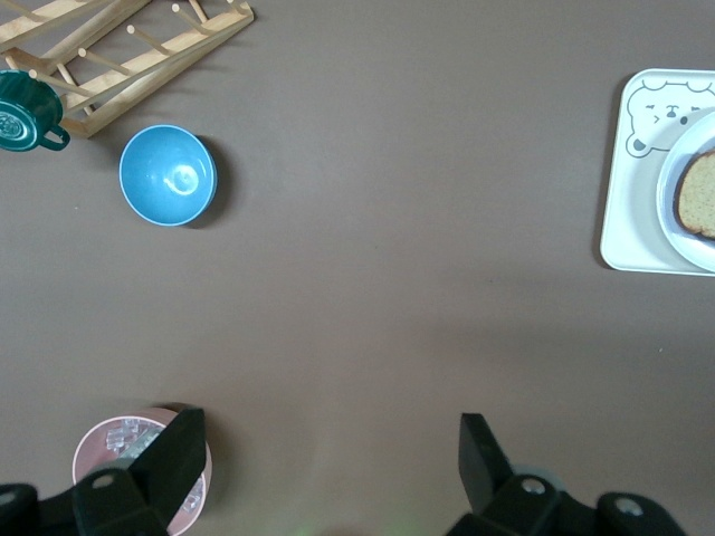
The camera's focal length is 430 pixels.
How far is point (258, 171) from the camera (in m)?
0.629
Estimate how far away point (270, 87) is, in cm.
61.1
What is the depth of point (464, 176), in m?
0.608
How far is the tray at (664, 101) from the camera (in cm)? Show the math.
True span ≈ 27.0 cm
Opposite edges: (658, 69), (658, 271)
Apparent span = 271 - 69 = 202 px
Distance from the camera = focal length × true span / apparent span = 430 × 27.0 / 202 = 57.5 cm
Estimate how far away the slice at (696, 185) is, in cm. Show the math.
True span ≈ 9.1 cm
Opposite edges: (696, 159), (696, 232)
Apparent span = 232 - 159 = 73 px
Distance from the camera = focal length × true span / apparent span = 430 × 9.1 / 73 = 53.6 cm
